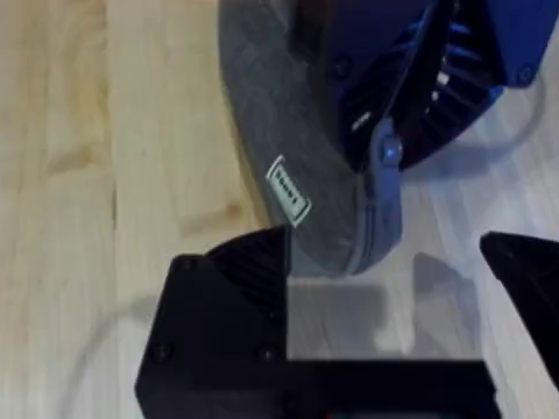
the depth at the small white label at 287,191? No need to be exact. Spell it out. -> twenty-four centimetres
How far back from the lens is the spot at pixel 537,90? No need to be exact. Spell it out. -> thirty-four centimetres
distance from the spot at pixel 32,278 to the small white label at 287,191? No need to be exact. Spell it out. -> nineteen centimetres
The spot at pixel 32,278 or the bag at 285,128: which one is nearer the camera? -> the bag at 285,128
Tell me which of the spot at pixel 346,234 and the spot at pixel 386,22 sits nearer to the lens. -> the spot at pixel 386,22
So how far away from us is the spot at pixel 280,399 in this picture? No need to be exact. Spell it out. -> ten centimetres
